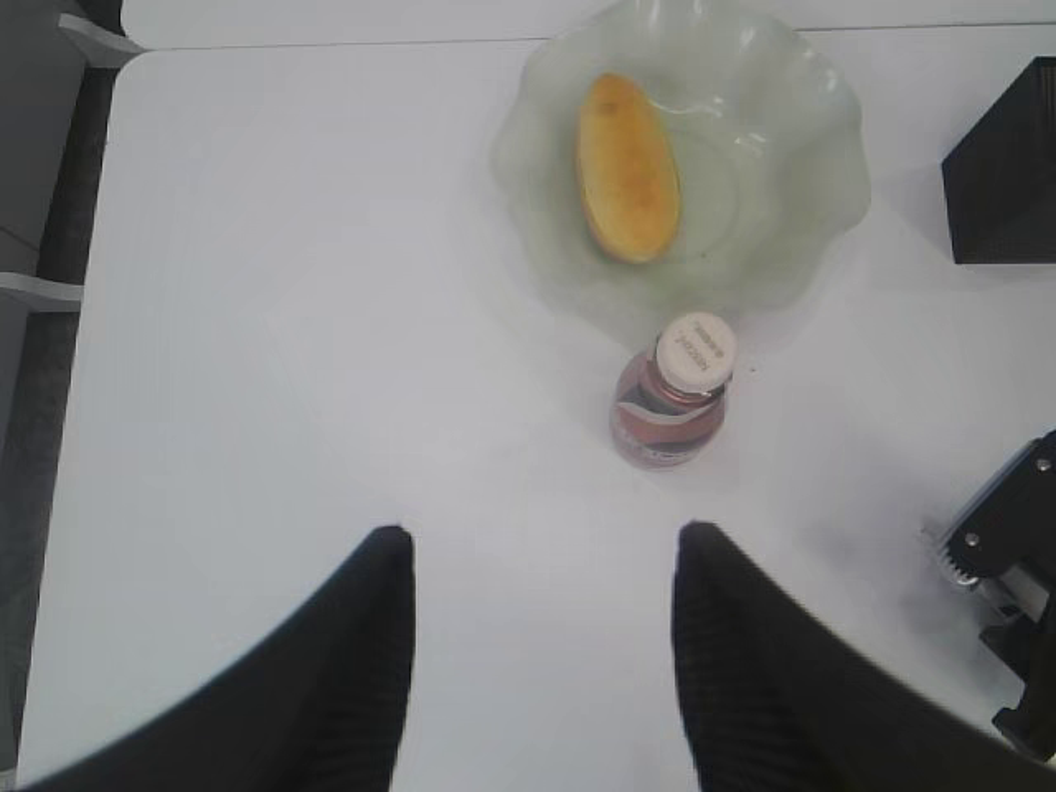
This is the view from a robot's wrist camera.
<question>To hold on to the pen holder @ [999, 174] for as long as possible while panning, which way should the camera go, right or left?</question>
<answer>right</answer>
<question>Which half of the photo, right or left, would you crop off to keep the part of the pen holder @ [999, 174]?</question>
<answer>left</answer>
